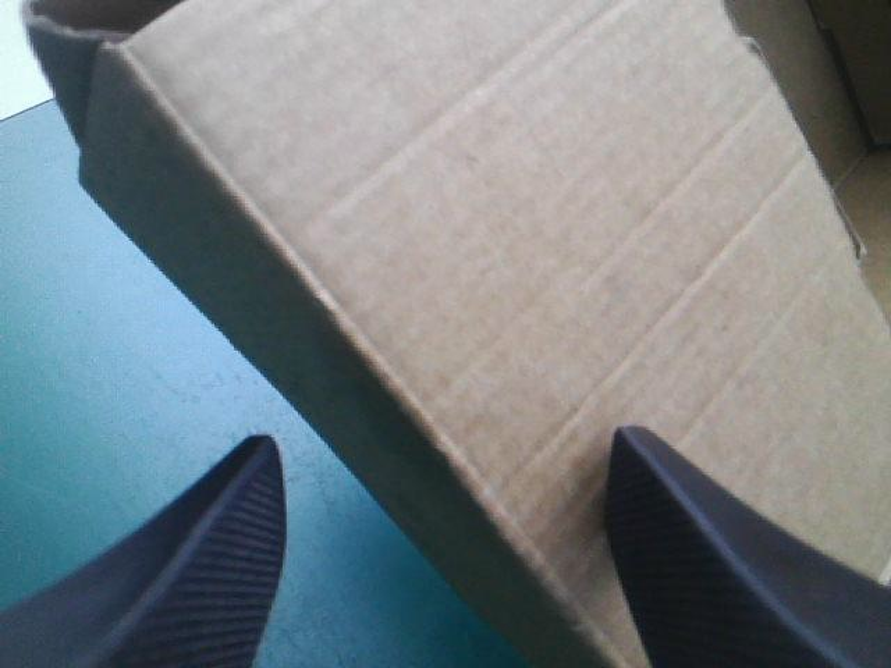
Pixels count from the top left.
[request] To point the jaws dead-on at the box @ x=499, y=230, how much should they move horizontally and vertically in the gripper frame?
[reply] About 0.009 metres to the right and 0.041 metres up.
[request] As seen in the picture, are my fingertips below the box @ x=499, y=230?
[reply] Yes.
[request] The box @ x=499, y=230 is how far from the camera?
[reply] Roughly 0.119 metres.
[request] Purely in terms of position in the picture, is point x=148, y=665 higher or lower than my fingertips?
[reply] In the picture, point x=148, y=665 appears lower than the fingertips.
